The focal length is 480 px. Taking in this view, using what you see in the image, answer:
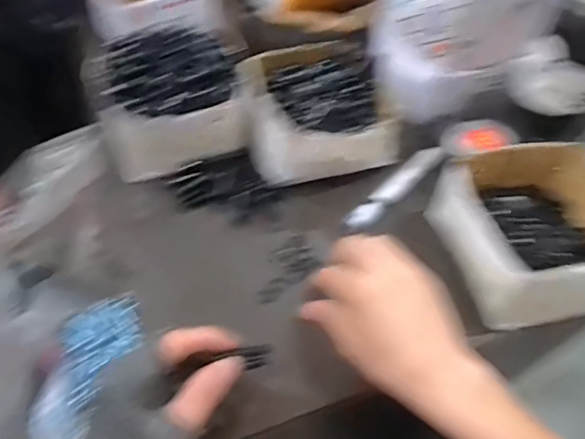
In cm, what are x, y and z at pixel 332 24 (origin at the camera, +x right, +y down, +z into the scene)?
(4.9, -23.7, 58.8)

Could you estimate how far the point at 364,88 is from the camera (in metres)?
0.522

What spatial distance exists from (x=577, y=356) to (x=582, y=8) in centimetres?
70.4

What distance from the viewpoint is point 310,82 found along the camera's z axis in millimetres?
528

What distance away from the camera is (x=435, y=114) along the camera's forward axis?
54.5cm

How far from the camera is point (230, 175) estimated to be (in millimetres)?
498

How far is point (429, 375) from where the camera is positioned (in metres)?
0.326

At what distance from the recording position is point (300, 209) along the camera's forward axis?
48.1 cm

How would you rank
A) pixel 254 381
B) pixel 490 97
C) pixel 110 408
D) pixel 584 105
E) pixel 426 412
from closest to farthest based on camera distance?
pixel 110 408 → pixel 426 412 → pixel 254 381 → pixel 584 105 → pixel 490 97

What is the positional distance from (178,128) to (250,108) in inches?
3.12

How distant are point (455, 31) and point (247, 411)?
41.5 centimetres

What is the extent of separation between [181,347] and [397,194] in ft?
0.894

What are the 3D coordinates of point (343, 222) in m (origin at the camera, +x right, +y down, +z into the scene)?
(0.050, 0.003, 0.473)

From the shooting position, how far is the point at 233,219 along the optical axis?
0.477 meters

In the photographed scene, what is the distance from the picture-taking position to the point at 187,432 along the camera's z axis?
12.06 inches

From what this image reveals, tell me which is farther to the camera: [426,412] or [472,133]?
[472,133]

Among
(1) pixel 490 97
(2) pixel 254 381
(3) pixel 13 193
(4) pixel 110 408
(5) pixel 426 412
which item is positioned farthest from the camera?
(3) pixel 13 193

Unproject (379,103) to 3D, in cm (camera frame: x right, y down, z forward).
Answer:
(8.9, -11.9, 49.6)

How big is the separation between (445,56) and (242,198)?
0.263 meters

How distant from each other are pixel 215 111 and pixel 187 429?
11.64 inches

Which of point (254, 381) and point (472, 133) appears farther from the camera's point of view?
point (472, 133)

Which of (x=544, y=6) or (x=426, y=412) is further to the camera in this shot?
(x=544, y=6)

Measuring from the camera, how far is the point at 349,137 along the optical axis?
0.478m
